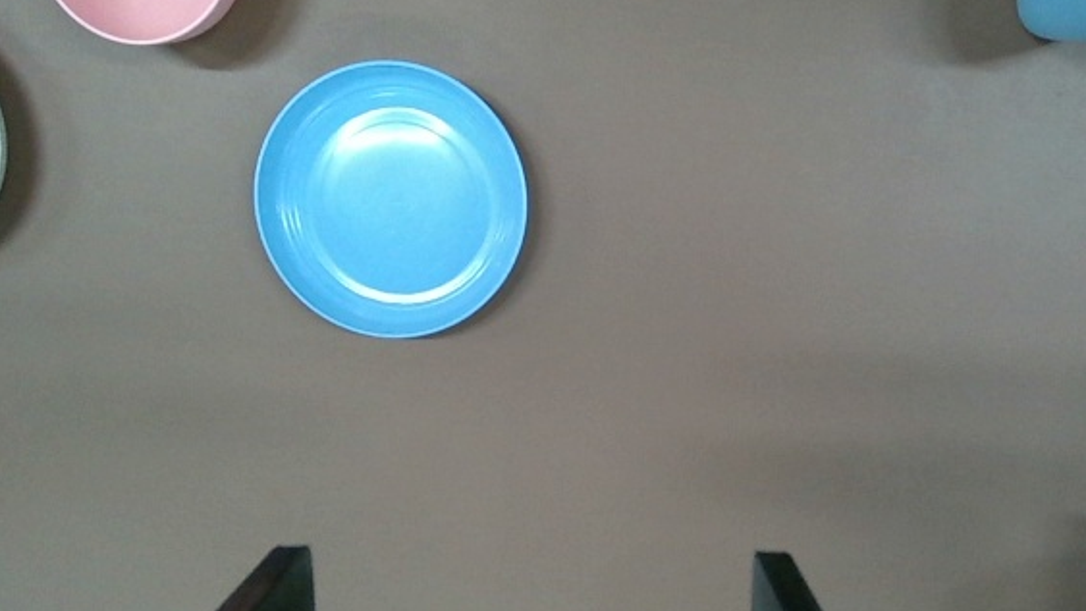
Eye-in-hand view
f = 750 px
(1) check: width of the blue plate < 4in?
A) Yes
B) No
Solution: B
